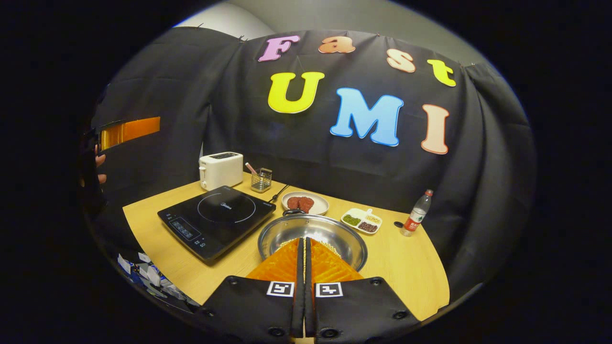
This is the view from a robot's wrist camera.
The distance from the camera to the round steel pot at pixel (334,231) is 0.430 m.
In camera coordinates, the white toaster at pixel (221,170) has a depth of 0.608 m.
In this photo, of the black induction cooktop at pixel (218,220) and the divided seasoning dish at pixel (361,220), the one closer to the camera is the black induction cooktop.
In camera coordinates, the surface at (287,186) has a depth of 0.850 m.
